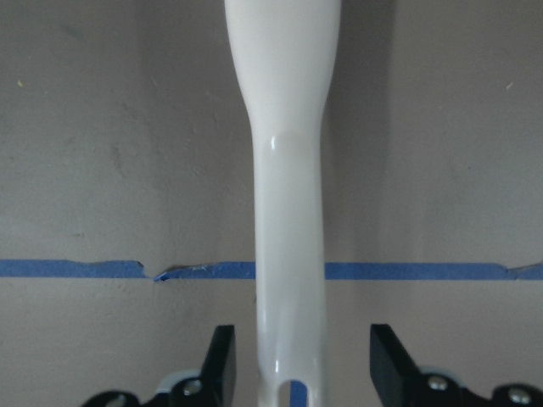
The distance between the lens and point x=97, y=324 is 0.212 metres.
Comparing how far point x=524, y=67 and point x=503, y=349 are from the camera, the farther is point x=503, y=349.
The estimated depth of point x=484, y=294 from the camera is 0.213 metres.
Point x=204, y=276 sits 0.206 metres from the camera.
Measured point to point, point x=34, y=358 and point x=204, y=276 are 0.108 metres apart.
